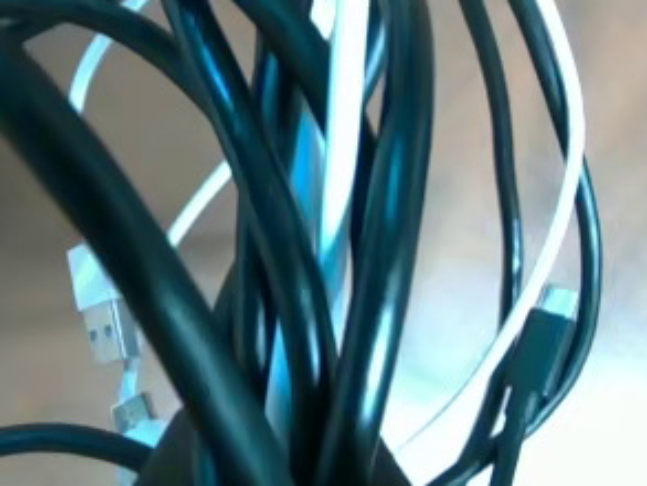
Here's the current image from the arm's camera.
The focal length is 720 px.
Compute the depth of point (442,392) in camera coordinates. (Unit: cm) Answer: 30
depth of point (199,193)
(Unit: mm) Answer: 292
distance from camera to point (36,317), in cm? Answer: 28
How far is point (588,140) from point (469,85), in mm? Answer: 57
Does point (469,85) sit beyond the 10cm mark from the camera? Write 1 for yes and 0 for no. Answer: 1
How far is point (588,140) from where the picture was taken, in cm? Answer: 32
